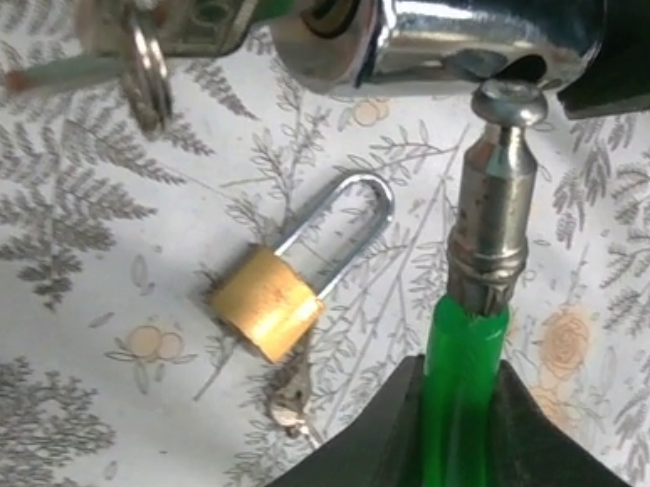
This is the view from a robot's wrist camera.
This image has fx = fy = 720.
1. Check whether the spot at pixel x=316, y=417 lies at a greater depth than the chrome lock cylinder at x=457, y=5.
Yep
